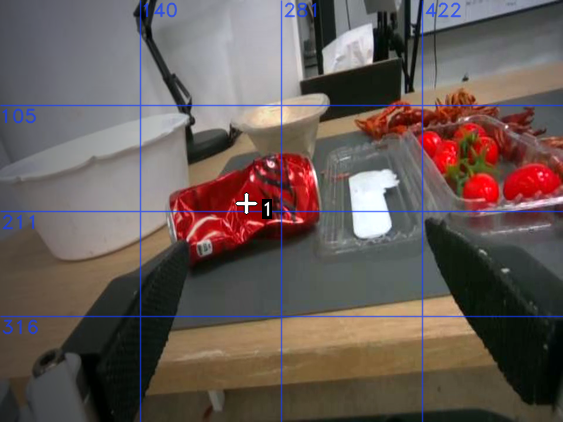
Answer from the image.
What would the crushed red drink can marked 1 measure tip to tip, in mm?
133
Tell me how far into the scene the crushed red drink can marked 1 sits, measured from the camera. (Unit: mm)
266
